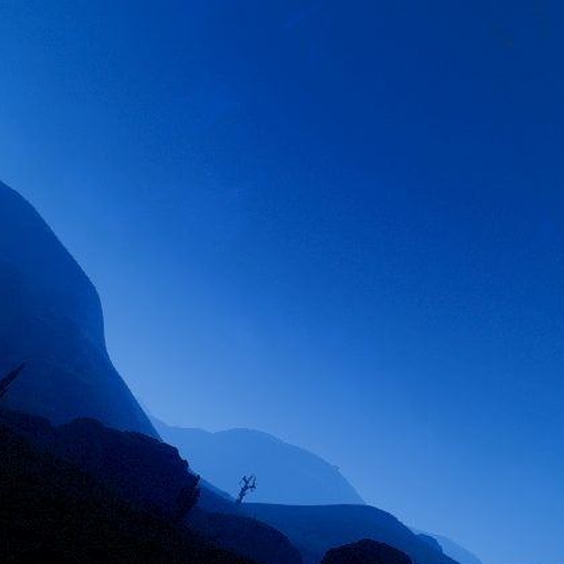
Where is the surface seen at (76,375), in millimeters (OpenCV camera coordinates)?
(-36148, 16471, 77766)

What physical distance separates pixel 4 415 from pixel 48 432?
5592 millimetres

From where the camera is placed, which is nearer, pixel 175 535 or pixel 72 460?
pixel 175 535

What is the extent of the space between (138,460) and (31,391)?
38.2 metres

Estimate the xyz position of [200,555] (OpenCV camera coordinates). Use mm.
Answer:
(-2290, 7829, 12527)

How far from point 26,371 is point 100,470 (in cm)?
4267

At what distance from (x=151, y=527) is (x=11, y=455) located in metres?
5.29

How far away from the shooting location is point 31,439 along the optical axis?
30.9 metres

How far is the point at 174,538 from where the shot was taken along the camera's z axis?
604 inches

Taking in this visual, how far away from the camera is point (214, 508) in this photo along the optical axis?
72195mm

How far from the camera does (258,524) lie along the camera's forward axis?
47.3 metres

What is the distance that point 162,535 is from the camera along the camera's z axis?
14273 mm

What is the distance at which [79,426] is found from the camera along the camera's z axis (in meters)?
42.2

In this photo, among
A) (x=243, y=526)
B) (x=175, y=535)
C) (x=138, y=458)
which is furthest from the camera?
(x=243, y=526)

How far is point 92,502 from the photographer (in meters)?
14.0

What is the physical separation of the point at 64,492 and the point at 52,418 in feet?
200

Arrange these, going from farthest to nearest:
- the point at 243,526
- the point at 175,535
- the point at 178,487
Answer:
the point at 243,526 → the point at 178,487 → the point at 175,535

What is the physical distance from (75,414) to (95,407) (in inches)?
239

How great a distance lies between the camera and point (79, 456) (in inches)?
1474

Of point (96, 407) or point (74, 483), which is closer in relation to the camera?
point (74, 483)

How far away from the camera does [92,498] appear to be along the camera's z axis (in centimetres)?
1593

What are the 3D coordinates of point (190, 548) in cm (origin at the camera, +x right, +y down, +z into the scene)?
(-271, 798, 1310)

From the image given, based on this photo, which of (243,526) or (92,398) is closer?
(243,526)
